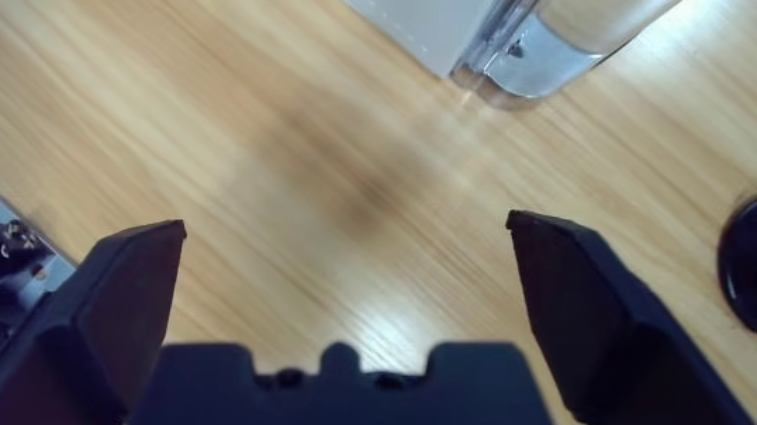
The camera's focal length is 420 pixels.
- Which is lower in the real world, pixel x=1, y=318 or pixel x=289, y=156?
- Pixel x=289, y=156.
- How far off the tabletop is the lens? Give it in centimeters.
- 29.4cm.
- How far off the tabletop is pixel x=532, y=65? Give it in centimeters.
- 5.3cm.
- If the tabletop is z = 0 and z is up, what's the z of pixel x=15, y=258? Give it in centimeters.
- 2.6cm.
